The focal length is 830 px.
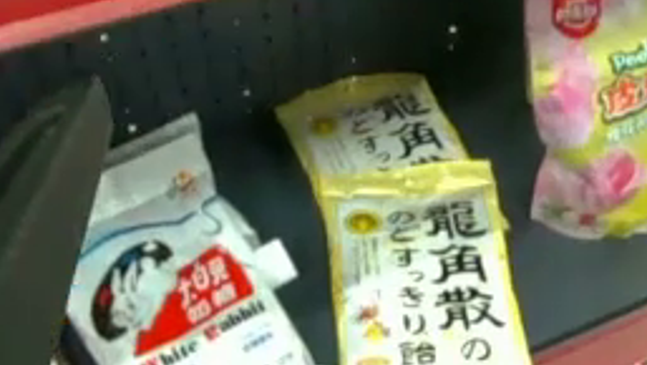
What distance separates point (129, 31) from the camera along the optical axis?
60.4 centimetres

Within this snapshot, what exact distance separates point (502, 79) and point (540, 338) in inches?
9.85

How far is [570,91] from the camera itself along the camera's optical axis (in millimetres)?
529

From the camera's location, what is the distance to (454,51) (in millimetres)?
735

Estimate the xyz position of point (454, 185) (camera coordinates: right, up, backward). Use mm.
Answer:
(101, -2, -627)

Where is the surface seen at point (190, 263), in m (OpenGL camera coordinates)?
(-0.088, -0.054, -0.560)

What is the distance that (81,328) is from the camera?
541 mm

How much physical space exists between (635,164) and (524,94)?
0.517 ft

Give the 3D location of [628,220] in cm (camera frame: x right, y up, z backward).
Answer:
(22.6, -2.8, -59.8)

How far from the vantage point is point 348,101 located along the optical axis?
69.3cm

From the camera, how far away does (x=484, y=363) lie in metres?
0.532

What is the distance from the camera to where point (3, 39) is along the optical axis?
207 millimetres

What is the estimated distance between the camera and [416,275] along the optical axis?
0.571 meters

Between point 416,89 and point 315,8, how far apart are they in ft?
0.373

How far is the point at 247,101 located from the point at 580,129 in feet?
0.918

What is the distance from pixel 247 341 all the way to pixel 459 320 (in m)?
0.140

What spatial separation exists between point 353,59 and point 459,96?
97mm

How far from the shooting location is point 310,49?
0.678 m
